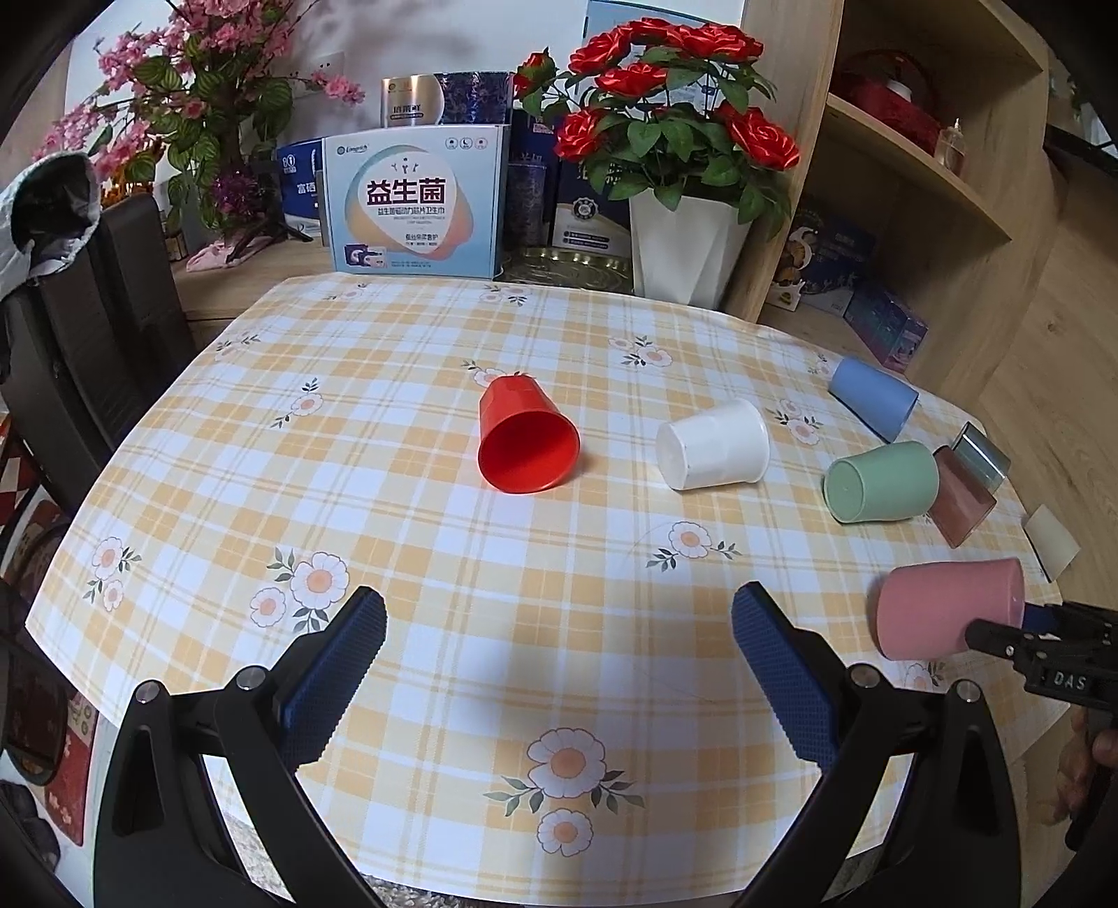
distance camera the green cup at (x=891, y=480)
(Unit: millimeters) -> 272 mm.
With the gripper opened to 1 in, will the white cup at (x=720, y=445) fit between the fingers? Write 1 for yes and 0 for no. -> 0
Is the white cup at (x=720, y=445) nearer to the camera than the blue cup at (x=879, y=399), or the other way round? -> The white cup.
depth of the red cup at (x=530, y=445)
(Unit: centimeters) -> 30.7 cm.
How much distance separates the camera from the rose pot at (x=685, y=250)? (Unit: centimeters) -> 46.2 cm.
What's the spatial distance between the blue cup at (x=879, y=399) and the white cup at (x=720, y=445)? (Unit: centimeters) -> 28.3 cm.
